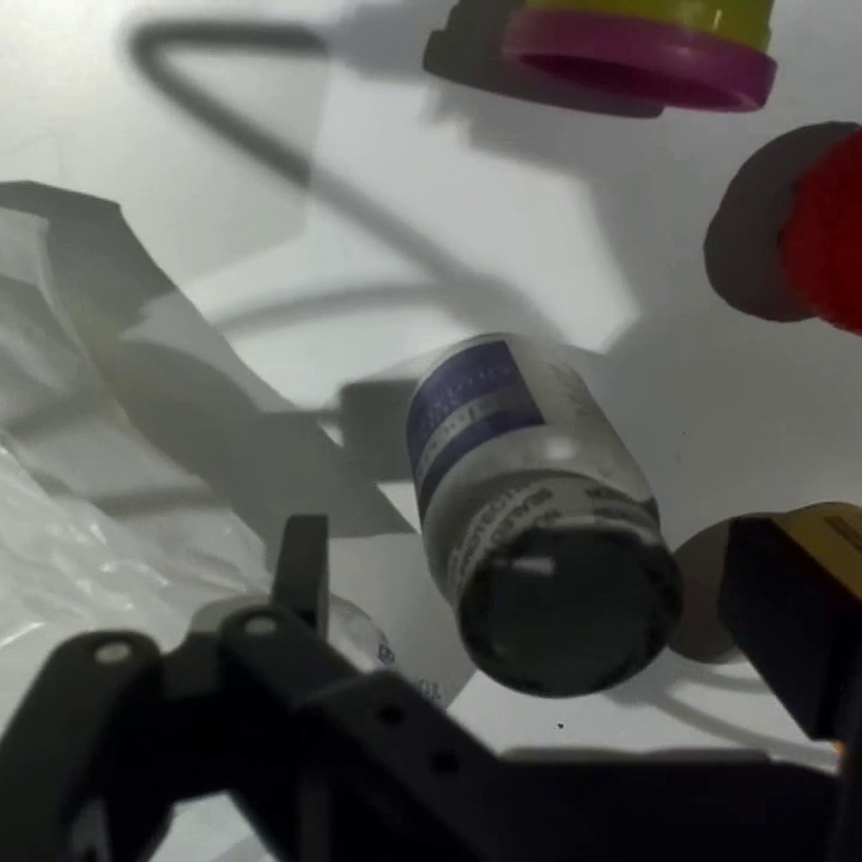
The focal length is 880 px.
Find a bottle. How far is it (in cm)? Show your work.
Location: (526, 444)
Endpoints: (428, 565), (640, 466)
Size in the image = √((640 − 428)² + (565 − 466)²) = 234 px
Physical size ≈ 4.5 cm
Depth = focal length × physical size / size in the image = 880 × 4.5 / 234 = 16.9 cm
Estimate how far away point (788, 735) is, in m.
0.28
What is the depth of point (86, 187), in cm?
20.1
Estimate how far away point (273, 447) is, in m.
0.23
